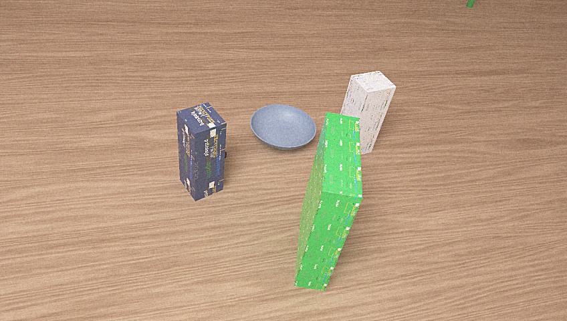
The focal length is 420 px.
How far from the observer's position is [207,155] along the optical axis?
817 mm

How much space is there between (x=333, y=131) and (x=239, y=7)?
1045mm

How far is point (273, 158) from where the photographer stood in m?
1.013

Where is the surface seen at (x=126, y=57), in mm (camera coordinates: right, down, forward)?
(-459, -302, 1236)

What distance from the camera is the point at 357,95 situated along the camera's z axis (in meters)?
0.945

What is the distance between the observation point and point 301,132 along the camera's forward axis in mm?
1087

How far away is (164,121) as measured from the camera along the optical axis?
105.6 centimetres

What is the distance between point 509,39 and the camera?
1690 millimetres

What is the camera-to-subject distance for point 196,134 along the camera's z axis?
76.1cm

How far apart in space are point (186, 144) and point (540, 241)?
798mm

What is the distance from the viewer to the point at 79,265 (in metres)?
0.751

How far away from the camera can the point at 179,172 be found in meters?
0.909

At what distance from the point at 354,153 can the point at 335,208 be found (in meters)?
0.099

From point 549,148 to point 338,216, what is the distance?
884 millimetres

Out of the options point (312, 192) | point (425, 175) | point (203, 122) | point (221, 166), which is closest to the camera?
point (312, 192)

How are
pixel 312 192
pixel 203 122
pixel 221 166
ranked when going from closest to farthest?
pixel 312 192 < pixel 203 122 < pixel 221 166

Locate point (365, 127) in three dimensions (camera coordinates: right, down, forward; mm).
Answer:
(193, -78, 994)

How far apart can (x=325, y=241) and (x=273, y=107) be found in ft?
1.689

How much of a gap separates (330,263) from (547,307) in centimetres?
45.9

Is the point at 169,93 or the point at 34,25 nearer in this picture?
the point at 169,93

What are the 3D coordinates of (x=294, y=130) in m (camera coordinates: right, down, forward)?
(0.029, -0.077, 1.093)

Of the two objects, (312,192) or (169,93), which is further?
(169,93)
